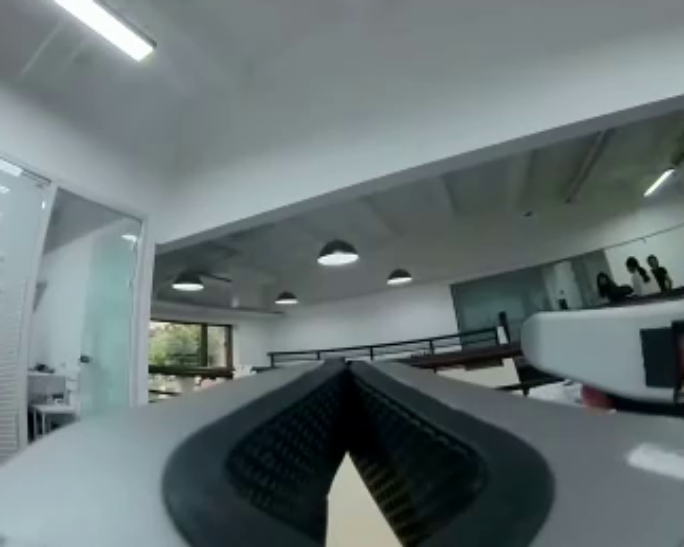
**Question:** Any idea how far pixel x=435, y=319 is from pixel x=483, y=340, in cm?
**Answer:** 118.1 centimeters

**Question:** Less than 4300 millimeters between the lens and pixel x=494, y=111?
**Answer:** Yes

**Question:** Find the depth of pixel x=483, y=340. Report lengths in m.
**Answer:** 6.524 meters

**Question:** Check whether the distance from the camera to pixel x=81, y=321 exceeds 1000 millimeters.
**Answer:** Yes

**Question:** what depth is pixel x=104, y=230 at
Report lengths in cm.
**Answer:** 257.7 centimeters

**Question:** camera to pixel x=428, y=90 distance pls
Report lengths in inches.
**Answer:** 78.5 inches

